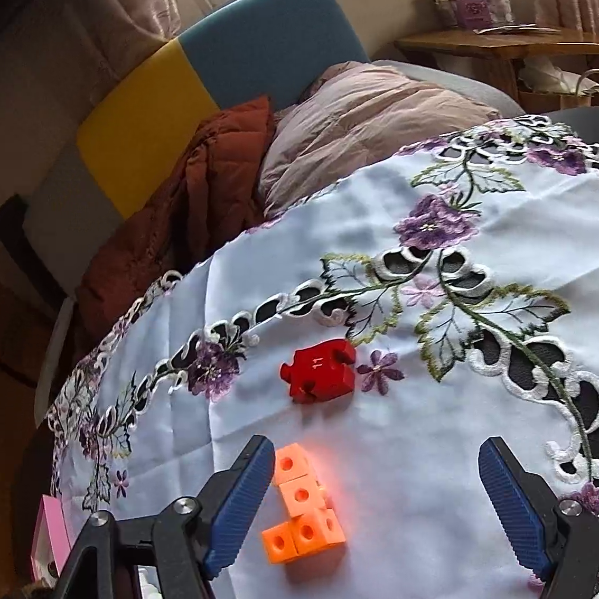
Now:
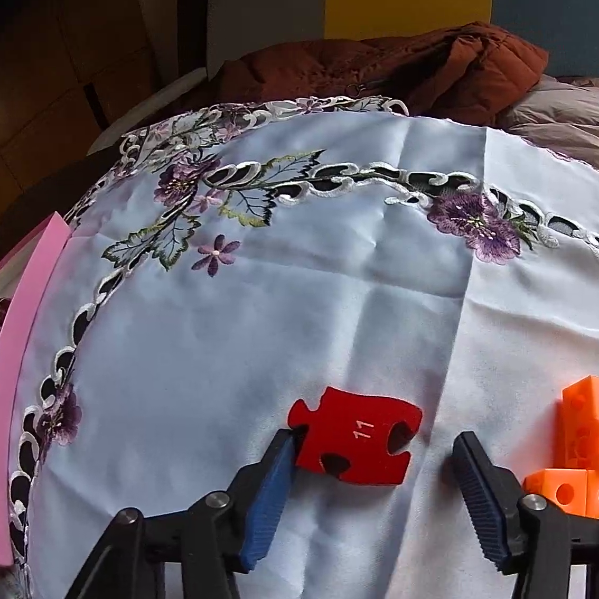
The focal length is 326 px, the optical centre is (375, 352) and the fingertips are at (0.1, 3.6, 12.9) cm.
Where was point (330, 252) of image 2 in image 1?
[157, 452]
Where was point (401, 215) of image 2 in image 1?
[177, 398]
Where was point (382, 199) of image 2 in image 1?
[166, 393]
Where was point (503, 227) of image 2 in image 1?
[225, 359]
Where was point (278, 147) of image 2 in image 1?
[117, 383]
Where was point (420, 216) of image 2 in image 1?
[185, 390]
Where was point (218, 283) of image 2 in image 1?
[129, 500]
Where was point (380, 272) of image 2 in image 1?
[178, 450]
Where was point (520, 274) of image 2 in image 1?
[240, 390]
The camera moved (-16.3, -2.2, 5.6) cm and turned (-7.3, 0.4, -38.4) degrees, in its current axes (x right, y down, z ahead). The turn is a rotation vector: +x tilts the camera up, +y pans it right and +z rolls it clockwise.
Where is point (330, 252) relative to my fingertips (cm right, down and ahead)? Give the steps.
Match in image 1: (157, 452)
Lens distortion: too large to triangulate
Estimated depth ≈ 16.2 cm
Right of the camera ≈ -2.3 cm
Down from the camera ≈ -5.2 cm
Offset = (right, down, depth) - fingertips = (-2.3, -5.2, 16.2) - (0.1, 3.6, 12.9) = (-2.4, -8.8, 3.3) cm
Between the fingers? no
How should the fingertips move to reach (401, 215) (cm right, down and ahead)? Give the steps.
Match in image 1: (177, 398)
Lens distortion: too large to triangulate
Estimated depth ≈ 17.5 cm
Right of the camera ≈ 1.5 cm
Down from the camera ≈ -7.9 cm
Offset = (right, down, depth) - fingertips = (1.5, -7.9, 17.5) - (0.1, 3.6, 12.9) = (1.4, -11.5, 4.6) cm
Between the fingers? no
